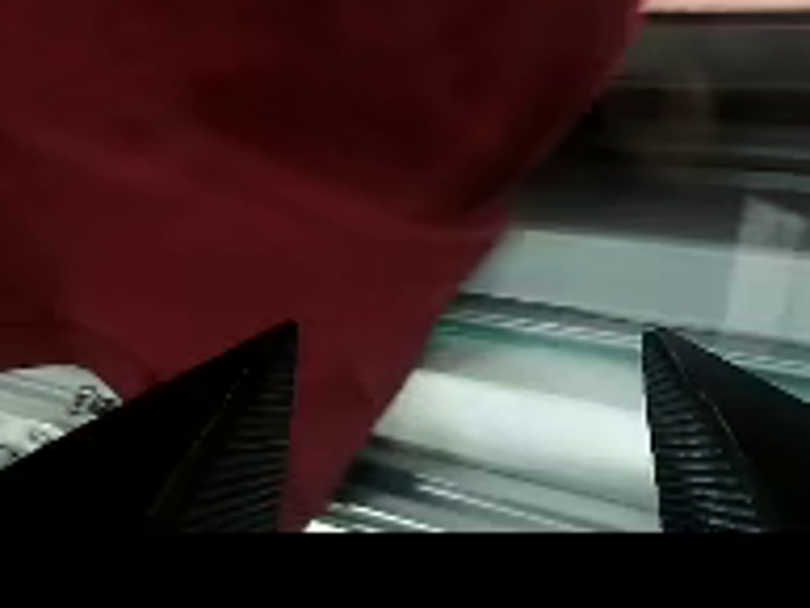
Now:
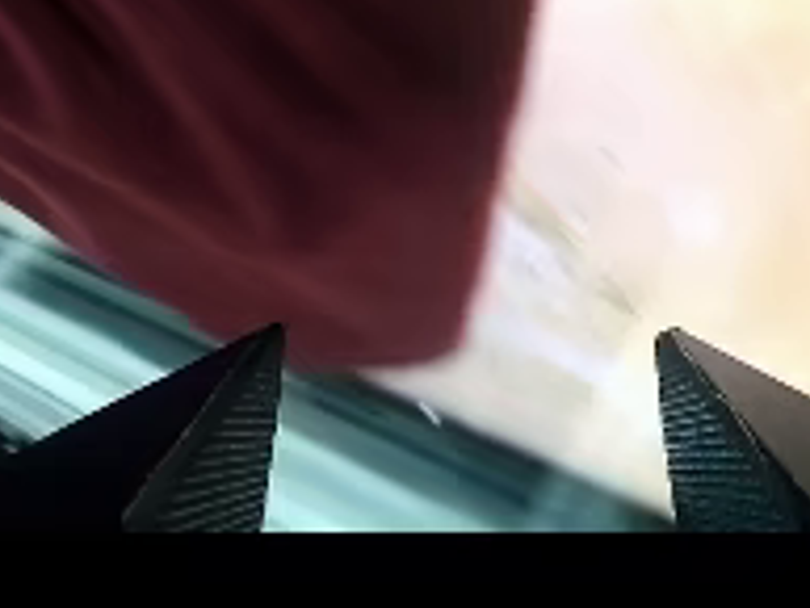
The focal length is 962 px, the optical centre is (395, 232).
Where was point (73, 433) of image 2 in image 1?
on the gripper
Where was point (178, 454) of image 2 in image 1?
on the gripper
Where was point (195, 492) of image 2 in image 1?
on the gripper
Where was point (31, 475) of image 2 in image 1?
on the gripper
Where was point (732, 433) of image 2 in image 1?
on the gripper
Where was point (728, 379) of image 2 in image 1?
on the gripper
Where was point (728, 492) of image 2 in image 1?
on the gripper
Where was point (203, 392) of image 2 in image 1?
on the gripper
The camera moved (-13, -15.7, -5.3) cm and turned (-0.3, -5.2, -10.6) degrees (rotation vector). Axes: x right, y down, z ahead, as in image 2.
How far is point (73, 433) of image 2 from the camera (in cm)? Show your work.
Match in image 1: it moves with the camera, so can't triangulate
Estimated depth: about 12.6 cm
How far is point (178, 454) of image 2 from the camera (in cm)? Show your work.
Match in image 1: it moves with the camera, so can't triangulate
Estimated depth: about 13.4 cm
